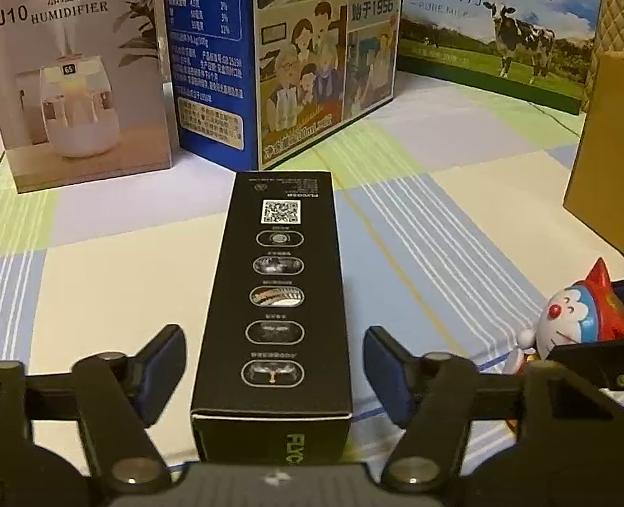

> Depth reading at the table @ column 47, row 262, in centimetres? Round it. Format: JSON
{"value_cm": 27}
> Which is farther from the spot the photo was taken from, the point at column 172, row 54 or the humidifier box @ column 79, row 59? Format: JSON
{"value": "point at column 172, row 54"}
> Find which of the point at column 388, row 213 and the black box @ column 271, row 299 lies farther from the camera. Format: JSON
{"value": "point at column 388, row 213"}
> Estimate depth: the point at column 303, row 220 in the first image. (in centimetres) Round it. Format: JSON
{"value_cm": 17}
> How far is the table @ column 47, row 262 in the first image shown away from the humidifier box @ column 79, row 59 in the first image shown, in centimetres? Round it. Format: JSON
{"value_cm": 14}
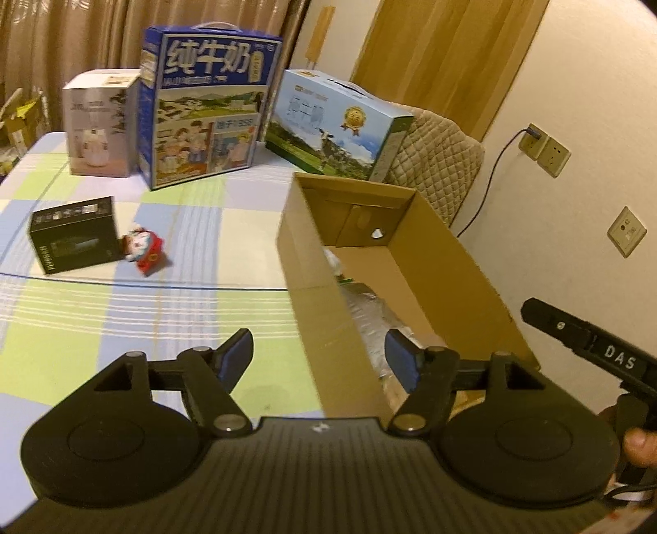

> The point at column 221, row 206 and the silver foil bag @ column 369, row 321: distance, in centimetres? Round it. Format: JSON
{"value_cm": 32}
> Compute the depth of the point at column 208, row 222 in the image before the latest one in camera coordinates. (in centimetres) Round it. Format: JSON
{"value_cm": 31}
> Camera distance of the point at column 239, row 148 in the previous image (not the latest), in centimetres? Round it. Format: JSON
{"value_cm": 35}
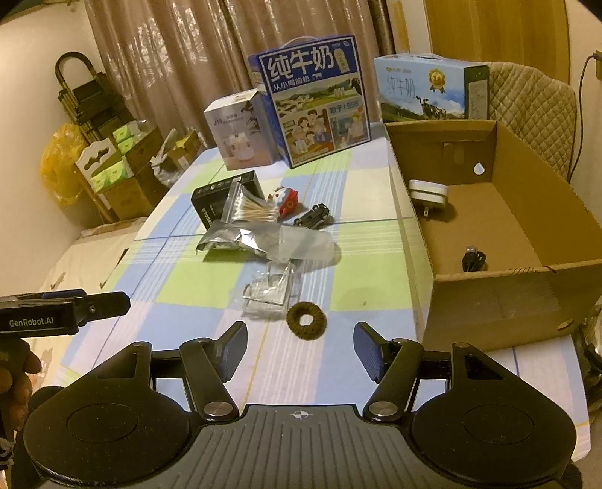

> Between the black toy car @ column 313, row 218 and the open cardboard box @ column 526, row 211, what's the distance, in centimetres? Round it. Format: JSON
{"value_cm": 35}
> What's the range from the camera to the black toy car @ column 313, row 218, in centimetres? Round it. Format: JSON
{"value_cm": 46}
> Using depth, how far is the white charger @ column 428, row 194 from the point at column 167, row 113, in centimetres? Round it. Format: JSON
{"value_cm": 189}
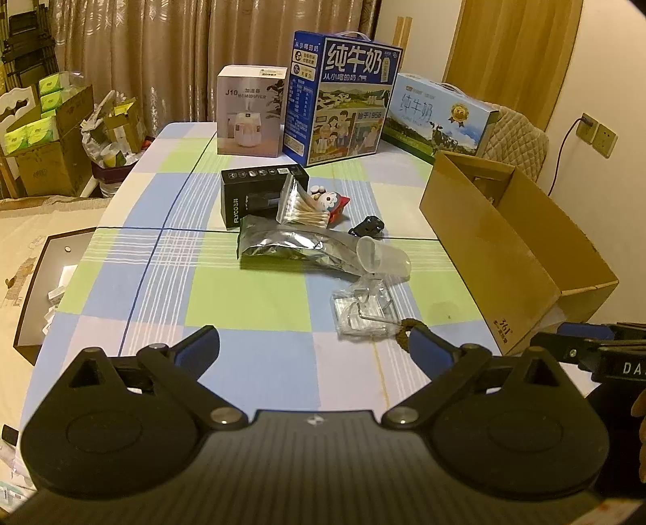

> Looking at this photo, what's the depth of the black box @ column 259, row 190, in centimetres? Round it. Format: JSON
{"value_cm": 42}
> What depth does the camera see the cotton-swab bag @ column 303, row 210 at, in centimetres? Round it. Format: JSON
{"value_cm": 43}
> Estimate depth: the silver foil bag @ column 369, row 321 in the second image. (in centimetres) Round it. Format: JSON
{"value_cm": 34}
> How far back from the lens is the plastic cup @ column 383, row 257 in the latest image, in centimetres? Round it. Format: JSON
{"value_cm": 40}
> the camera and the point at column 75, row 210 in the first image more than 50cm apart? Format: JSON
{"value": false}
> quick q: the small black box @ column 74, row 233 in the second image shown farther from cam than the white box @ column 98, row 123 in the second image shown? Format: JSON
{"value": false}
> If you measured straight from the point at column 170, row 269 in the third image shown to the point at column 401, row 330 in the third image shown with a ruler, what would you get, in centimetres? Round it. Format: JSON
{"value_cm": 40}
